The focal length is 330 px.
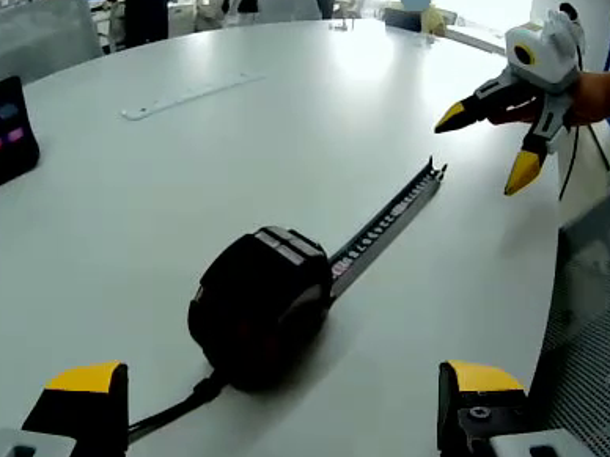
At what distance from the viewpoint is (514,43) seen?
25.1 cm

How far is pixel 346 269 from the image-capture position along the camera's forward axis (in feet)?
0.841

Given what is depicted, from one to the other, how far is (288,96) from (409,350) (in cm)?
48.0

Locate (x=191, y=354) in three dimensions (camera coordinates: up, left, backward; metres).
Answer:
(-0.084, 0.075, -0.202)

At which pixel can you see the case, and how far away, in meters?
(260, 305), 0.148 meters

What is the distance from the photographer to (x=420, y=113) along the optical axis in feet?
1.840

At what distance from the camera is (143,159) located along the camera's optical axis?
0.377 m

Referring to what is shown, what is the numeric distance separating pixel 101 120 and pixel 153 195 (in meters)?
0.269

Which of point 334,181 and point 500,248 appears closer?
point 500,248

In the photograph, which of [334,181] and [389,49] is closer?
[334,181]

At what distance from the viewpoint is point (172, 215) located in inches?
11.98

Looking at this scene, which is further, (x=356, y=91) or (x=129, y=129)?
(x=356, y=91)

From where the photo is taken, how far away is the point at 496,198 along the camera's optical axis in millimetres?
370

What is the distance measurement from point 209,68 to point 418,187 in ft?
1.914

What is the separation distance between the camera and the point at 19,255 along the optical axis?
239mm

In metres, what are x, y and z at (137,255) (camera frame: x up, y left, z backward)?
(-0.024, 0.144, -0.262)

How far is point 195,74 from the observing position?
0.643 meters

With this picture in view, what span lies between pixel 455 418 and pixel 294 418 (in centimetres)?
12.3
